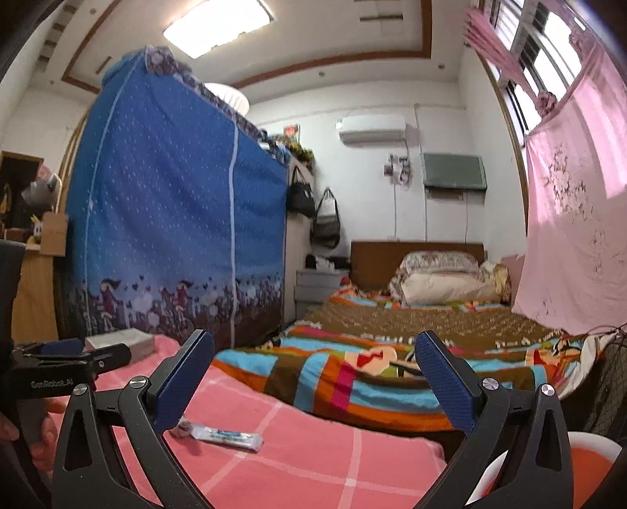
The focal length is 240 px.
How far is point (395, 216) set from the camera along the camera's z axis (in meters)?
2.427

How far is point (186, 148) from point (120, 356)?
107.6 cm

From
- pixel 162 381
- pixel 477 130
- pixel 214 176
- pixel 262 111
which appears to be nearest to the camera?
pixel 162 381

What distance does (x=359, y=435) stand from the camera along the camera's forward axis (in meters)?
0.219

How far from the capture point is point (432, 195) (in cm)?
228.5

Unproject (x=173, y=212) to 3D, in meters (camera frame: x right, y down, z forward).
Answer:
(-0.574, -0.206, 0.880)

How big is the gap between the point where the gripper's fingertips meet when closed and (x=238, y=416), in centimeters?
19.7

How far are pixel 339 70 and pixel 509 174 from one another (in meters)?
2.383

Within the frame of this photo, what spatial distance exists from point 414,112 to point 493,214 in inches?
59.92

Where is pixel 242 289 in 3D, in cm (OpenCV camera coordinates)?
(-39.1, 16.3, 134.1)

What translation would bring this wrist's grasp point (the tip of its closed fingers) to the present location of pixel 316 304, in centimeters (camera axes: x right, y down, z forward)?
(4.5, 34.7, 203.1)

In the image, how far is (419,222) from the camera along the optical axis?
2.336 metres

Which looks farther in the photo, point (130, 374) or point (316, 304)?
point (316, 304)

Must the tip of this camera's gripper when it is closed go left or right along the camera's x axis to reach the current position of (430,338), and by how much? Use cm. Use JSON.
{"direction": "right", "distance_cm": 5.3}

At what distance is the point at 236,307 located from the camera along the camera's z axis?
128.7cm

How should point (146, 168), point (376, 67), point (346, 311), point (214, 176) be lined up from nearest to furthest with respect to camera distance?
point (146, 168) < point (214, 176) < point (346, 311) < point (376, 67)

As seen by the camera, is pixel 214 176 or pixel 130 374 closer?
pixel 130 374

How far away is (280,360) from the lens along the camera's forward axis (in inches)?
21.64

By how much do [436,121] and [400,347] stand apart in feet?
8.941

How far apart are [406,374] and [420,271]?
148.4 cm

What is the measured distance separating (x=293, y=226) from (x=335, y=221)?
573mm

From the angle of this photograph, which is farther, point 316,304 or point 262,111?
point 262,111

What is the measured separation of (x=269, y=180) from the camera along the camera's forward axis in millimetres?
1662

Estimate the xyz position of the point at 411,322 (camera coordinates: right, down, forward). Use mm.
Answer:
(540, 329, 1187)

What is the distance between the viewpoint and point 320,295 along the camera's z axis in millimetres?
2157

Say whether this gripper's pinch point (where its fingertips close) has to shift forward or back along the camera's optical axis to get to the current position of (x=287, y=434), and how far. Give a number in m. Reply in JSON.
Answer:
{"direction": "forward", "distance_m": 0.083}

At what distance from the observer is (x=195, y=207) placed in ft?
3.276
